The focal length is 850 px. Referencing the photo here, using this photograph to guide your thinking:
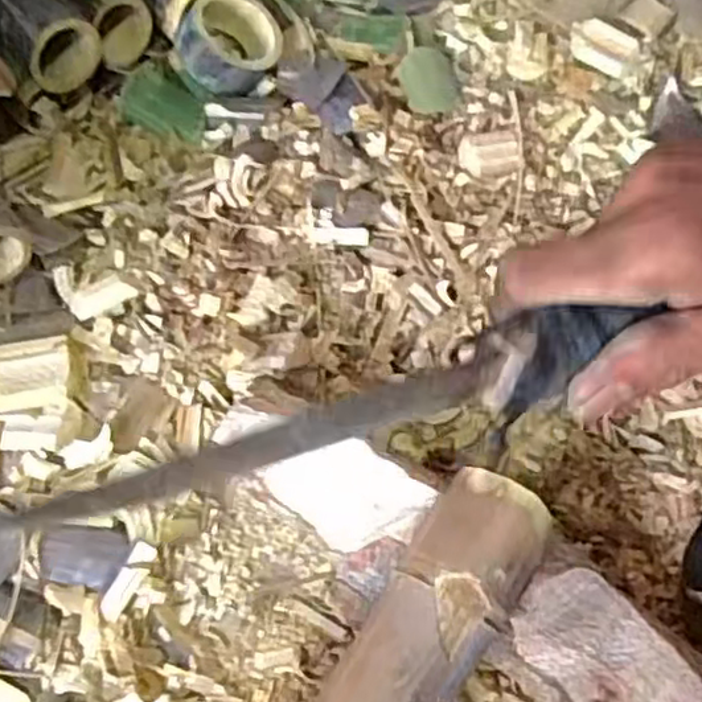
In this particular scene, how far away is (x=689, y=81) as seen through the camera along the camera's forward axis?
0.68 m

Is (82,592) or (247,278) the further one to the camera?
(247,278)

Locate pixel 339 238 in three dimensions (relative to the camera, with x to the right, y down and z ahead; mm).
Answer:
(-9, -81, 618)

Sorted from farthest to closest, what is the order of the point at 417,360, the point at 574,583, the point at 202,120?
the point at 202,120
the point at 417,360
the point at 574,583

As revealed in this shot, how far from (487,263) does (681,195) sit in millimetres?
329

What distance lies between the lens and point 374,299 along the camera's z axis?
604 millimetres

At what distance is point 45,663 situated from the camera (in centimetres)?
49.0

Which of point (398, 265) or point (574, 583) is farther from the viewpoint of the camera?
point (398, 265)

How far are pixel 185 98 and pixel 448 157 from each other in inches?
8.22

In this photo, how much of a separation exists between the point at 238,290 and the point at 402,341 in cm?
12.2

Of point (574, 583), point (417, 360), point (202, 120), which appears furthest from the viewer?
point (202, 120)

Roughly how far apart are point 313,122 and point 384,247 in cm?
12.6

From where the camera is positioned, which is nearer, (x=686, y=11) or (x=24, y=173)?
(x=24, y=173)

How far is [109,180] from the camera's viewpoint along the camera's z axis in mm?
636

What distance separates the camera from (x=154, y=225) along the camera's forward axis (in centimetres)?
61.7

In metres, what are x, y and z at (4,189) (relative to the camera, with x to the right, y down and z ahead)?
(-0.258, -0.120, 0.627)

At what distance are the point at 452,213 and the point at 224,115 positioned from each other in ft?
0.63

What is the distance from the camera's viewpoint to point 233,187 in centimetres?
62.9

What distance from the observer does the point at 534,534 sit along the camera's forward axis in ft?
1.41

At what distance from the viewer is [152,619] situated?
49.9cm

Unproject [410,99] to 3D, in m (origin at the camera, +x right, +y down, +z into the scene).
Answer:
(0.045, -0.195, 0.671)

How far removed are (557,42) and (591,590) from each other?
0.44 meters

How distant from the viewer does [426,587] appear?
415 mm
